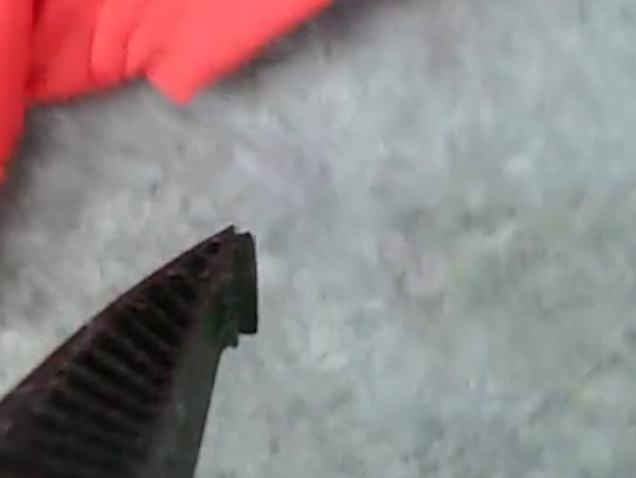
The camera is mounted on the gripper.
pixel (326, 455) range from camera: 22.4 centimeters
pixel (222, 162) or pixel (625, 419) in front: pixel (222, 162)
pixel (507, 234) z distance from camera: 19.2 centimeters
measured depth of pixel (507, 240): 19.3 centimeters
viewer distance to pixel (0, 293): 19.5 centimeters
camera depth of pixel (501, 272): 19.7 centimeters
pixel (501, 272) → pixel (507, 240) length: 0.9 centimeters
